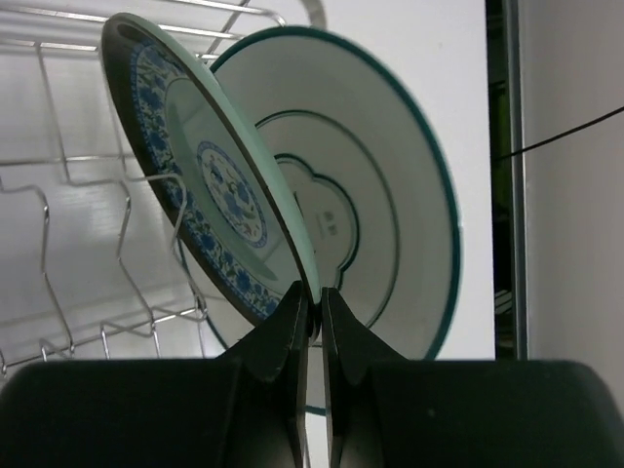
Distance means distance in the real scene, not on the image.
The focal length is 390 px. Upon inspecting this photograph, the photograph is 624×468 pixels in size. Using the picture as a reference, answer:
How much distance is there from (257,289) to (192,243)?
5.6 cm

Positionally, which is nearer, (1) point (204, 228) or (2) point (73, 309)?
(1) point (204, 228)

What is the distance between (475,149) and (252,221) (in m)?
0.398

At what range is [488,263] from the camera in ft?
1.746

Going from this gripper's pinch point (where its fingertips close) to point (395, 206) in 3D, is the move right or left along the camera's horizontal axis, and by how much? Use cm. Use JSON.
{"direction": "right", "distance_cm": 3.6}

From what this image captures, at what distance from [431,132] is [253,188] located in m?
0.083

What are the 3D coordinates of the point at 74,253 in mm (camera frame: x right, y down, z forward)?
(-159, 10, 246)

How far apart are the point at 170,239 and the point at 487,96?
0.441 metres

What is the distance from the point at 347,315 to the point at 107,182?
0.713ft

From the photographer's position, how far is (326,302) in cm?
12.0

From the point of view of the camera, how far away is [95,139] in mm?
249

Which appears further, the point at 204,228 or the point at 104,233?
the point at 104,233

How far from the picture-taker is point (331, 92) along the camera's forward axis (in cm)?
17.3

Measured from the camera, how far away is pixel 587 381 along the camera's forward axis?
33mm

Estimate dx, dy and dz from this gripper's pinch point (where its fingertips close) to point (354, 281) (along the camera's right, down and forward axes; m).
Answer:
(0.021, 0.000, 0.049)

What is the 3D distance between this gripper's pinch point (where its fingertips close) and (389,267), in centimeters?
4.7

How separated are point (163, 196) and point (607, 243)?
66.8 cm

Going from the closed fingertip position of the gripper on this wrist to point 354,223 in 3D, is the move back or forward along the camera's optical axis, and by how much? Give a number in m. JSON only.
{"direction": "forward", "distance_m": 0.042}

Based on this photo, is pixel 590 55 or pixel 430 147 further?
pixel 590 55

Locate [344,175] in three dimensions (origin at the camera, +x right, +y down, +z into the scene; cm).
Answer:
(1.2, -3.1, 18.8)

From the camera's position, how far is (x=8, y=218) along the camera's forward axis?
0.741 feet

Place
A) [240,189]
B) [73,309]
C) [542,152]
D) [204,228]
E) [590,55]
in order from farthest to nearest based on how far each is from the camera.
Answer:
[542,152] → [590,55] → [73,309] → [204,228] → [240,189]

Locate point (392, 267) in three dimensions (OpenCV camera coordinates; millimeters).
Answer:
(34, 13, 177)

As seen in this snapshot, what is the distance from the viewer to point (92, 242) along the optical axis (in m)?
0.252

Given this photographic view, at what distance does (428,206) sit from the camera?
149 mm

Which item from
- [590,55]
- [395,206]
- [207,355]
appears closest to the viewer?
[395,206]

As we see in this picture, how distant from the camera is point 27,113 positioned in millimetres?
227
